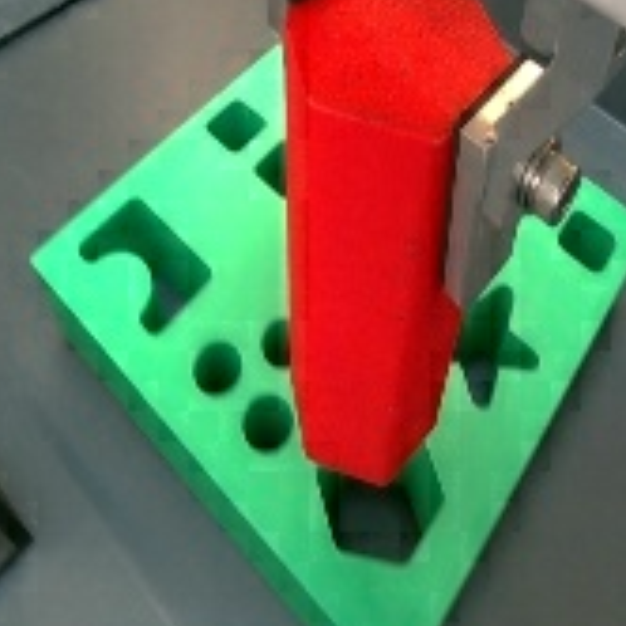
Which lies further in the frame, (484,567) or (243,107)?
(243,107)

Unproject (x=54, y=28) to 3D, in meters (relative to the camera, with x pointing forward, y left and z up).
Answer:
(0.461, 0.195, 0.162)

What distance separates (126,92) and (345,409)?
13.20 inches

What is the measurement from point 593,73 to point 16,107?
41.9 cm

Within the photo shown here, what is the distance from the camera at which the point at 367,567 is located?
0.23 meters

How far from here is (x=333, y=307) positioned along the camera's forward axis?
0.443 ft

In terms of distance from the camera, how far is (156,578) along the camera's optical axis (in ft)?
0.90

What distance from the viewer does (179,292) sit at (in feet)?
1.11

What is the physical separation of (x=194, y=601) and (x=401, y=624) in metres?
0.10

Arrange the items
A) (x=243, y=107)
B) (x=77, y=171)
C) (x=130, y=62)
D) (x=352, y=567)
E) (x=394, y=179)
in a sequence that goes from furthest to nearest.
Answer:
(x=130, y=62)
(x=77, y=171)
(x=243, y=107)
(x=352, y=567)
(x=394, y=179)

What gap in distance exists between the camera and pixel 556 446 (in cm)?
30.1

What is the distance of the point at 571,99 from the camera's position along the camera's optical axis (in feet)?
0.32

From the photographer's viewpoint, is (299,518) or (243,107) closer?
(299,518)

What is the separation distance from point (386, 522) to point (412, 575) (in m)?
0.05

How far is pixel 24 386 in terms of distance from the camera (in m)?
0.32

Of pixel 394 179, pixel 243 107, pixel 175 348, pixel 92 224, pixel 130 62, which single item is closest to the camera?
pixel 394 179

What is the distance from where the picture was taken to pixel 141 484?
29.6cm

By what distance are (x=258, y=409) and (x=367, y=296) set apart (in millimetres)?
144

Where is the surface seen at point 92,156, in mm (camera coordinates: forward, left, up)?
(398, 144, 77)

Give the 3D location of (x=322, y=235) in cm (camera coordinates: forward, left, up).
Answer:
(12.6, -0.2, 1.2)

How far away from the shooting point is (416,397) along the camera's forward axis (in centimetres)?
15.5

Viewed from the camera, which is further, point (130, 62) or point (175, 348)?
point (130, 62)

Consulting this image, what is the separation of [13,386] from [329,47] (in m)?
0.27
